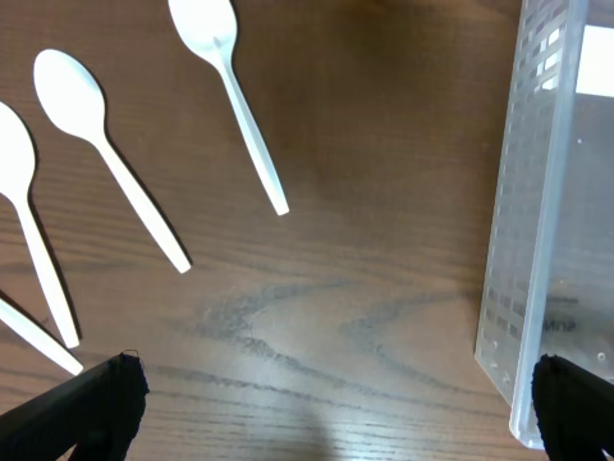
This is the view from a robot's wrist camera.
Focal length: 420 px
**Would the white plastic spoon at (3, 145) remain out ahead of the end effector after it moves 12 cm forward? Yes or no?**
yes

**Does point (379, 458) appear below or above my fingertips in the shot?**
below

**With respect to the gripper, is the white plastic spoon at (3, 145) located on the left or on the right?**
left

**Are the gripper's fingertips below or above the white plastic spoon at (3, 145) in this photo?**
below

